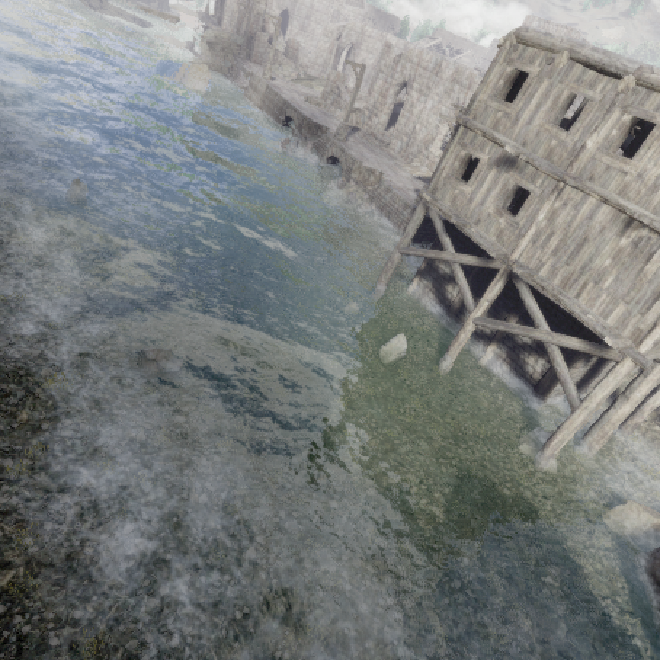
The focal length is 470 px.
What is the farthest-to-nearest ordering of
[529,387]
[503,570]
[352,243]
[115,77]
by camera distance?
1. [115,77]
2. [352,243]
3. [529,387]
4. [503,570]

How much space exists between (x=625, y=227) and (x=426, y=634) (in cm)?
1117

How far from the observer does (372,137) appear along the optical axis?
36915 mm

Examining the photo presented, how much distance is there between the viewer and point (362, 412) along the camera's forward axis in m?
14.1

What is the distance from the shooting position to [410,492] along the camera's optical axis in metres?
12.1

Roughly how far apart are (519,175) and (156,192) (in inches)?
622

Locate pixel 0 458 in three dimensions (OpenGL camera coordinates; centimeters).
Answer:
(-622, -244, -858)

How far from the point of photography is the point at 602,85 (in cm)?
1322

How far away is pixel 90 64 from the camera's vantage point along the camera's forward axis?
35.4 m

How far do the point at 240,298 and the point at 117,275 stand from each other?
420 centimetres

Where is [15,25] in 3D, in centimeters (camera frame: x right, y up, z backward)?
(-2404, 2314, -3609)

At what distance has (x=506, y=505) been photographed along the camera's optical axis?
42.0 feet

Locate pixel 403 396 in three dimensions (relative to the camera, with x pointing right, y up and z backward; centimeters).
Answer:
(243, -223, -1545)

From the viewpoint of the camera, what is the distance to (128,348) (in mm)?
12828

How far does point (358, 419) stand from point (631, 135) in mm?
18150

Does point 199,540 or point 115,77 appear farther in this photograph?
point 115,77

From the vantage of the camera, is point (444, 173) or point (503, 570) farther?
point (444, 173)

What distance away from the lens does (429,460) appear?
13338mm

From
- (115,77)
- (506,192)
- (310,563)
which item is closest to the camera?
(310,563)

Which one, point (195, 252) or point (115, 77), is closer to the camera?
point (195, 252)

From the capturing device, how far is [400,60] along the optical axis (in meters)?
35.4

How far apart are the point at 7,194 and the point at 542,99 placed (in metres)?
18.3

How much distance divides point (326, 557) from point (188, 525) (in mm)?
2988
